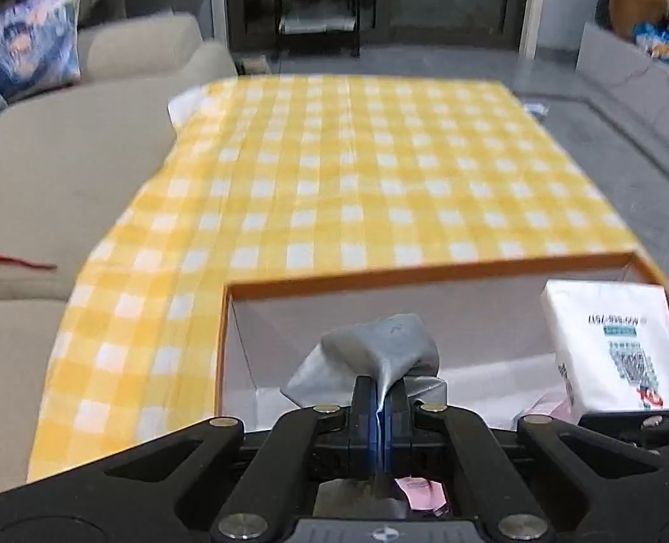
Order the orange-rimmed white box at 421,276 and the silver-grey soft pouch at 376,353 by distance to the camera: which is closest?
The silver-grey soft pouch is closest.
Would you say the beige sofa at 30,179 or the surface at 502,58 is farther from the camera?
I'd go with the surface at 502,58.
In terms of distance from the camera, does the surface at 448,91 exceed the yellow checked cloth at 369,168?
yes
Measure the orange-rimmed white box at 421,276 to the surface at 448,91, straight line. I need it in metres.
~0.623m
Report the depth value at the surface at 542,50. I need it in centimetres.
Approximately 232.4cm.
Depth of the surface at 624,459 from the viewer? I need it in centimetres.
I'd say 7.1cm.
